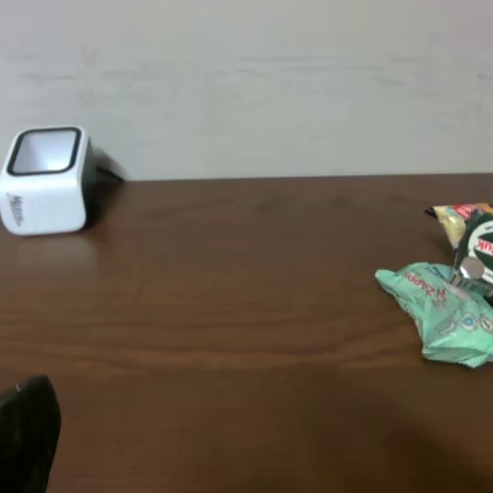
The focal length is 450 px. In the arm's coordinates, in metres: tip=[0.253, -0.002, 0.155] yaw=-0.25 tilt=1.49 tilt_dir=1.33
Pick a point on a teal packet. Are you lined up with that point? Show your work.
Teal packet: pixel (467, 337)
Going straight down, the gripper lands: below the picture
Gap right in the picture ~ 0.130 m
Gap up in the picture ~ 0.173 m
Picture right, in the arm's axes = (cos(yaw), sin(yaw)) = (cos(-0.25), sin(-0.25)) = (0.969, -0.247)
Picture up, in the arm's axes = (-sin(yaw), cos(yaw)) = (0.247, 0.969)
Move = gap right * picture right + gap up * picture up = 0.130 * (0.969, -0.247) + 0.173 * (0.247, 0.969) = (0.169, 0.136) m
New position = tip + move = (0.253, -0.002) + (0.169, 0.136) = (0.422, 0.134) m
Distance to move = sqrt(0.169**2 + 0.136**2) = 0.217 m
Lined up (within 0.02 m)? 0.217 >= 0.02, so no
